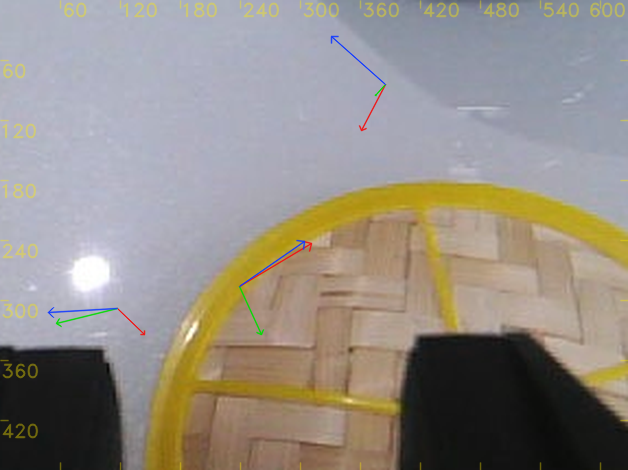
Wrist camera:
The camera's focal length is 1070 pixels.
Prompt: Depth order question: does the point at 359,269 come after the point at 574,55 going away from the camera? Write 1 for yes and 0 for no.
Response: 0

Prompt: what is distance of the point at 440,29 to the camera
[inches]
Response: 20 inches

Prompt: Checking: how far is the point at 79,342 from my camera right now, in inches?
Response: 17 inches

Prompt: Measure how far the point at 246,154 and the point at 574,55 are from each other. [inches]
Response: 6 inches

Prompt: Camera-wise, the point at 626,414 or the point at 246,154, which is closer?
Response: the point at 626,414

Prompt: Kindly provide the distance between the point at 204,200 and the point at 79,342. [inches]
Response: 3 inches

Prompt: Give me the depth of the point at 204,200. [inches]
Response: 18 inches

